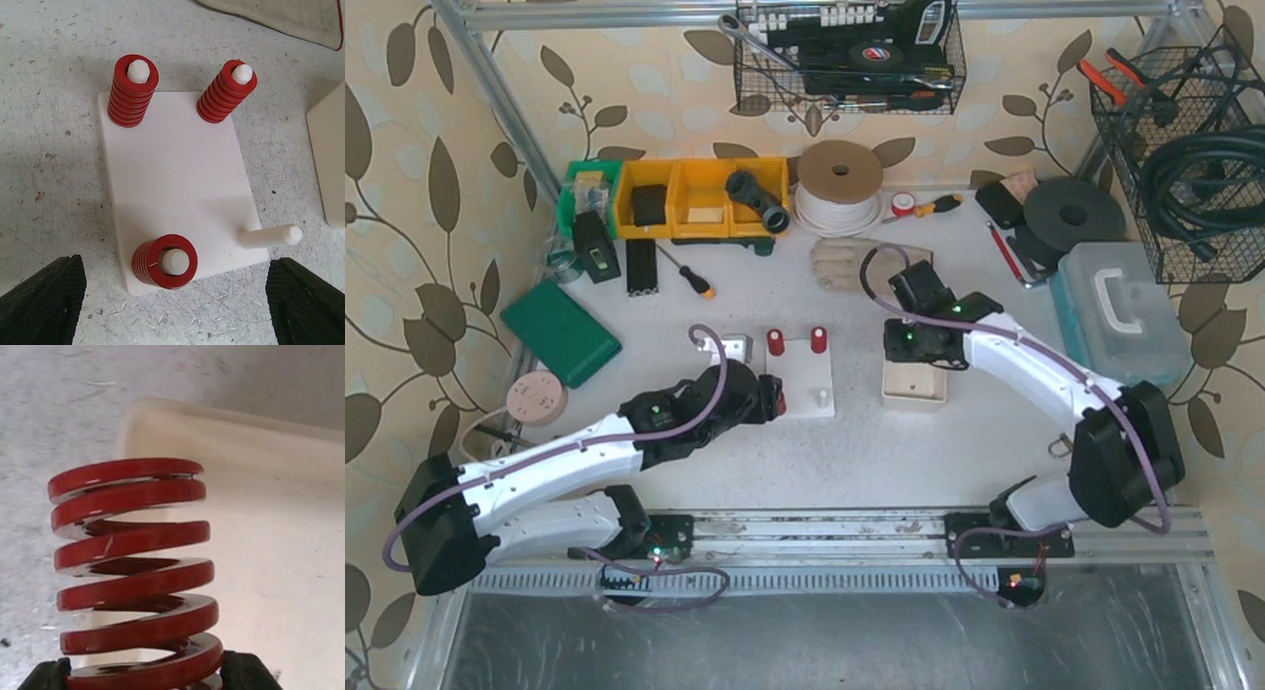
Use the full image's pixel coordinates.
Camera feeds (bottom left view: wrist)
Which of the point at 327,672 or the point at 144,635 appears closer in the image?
the point at 144,635

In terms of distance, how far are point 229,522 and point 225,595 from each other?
0.030m

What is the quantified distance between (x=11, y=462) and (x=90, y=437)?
36 millimetres

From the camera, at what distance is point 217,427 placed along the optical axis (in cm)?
18.8

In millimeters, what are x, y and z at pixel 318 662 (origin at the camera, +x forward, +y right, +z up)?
(190, 56, -56)

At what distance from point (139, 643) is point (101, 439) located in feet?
0.407

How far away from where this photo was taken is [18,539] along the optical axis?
0.200m

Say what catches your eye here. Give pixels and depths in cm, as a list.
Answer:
- cream tray [323,543]: 19.0 cm
- large red spring [132,592]: 9.0 cm

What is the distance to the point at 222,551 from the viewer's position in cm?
19.3

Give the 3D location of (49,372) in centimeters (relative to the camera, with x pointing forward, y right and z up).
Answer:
(19.6, -5.1, 6.1)

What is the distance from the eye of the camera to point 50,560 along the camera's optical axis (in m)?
0.199

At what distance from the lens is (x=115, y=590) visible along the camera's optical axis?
0.295ft

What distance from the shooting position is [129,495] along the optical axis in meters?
0.095

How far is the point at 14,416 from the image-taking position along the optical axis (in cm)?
19.8

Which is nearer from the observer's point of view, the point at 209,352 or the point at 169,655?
the point at 169,655

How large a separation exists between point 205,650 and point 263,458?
11.4 centimetres

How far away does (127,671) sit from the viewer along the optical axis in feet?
0.279
